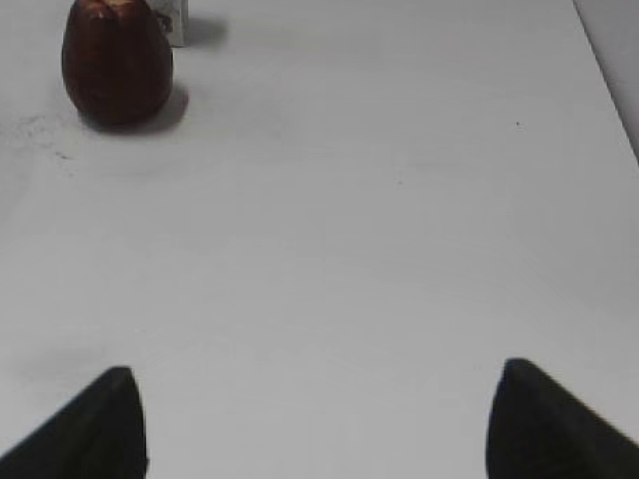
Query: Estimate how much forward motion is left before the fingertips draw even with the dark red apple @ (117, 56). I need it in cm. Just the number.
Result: 35.5
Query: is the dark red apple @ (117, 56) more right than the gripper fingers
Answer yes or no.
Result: No
